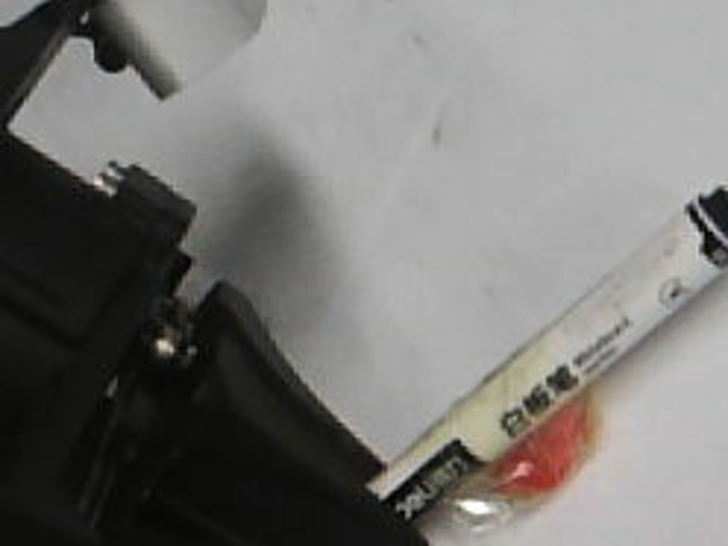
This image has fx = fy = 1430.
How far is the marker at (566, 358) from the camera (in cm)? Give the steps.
True size ≈ 1.5 cm
Edges: (543, 330), (589, 384)
Size in pixels = √((589 − 543)² + (384 − 330)²) = 71 px
Depth = focal length × true size ÷ size in pixels = 1430 × 1.5 ÷ 71 = 30.2 cm
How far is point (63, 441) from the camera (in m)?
0.252
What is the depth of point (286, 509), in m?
0.310
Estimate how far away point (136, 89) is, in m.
0.451
